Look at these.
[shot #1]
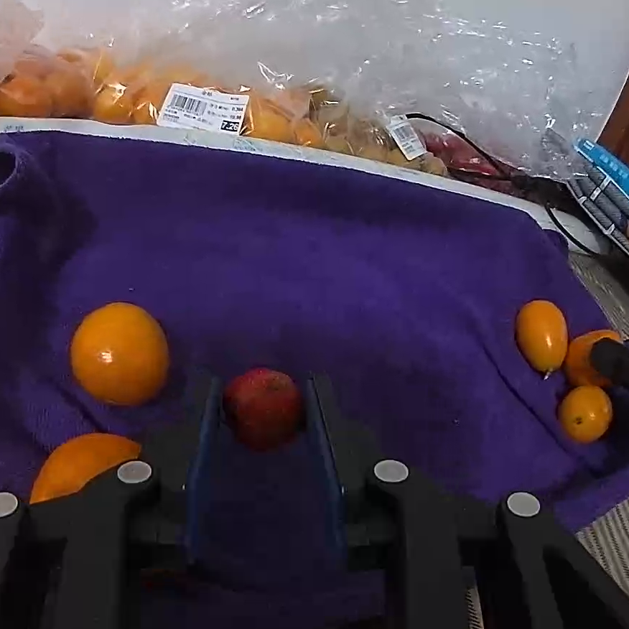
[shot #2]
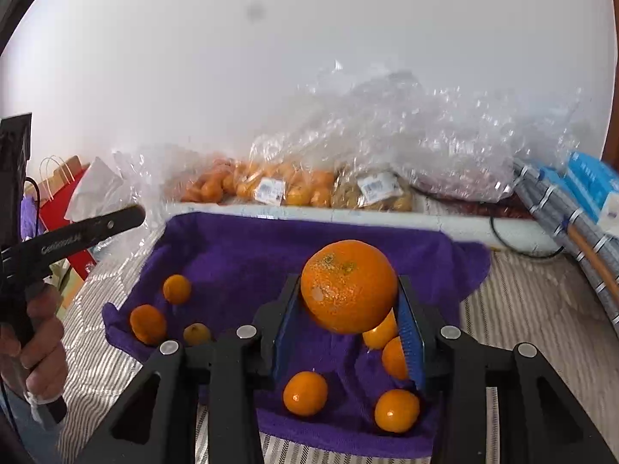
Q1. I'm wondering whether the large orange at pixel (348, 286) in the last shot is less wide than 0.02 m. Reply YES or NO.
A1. NO.

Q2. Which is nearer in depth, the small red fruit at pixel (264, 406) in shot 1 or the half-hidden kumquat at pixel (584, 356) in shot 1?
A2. The small red fruit.

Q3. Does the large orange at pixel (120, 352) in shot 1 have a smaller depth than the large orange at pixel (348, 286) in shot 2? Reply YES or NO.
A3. NO.

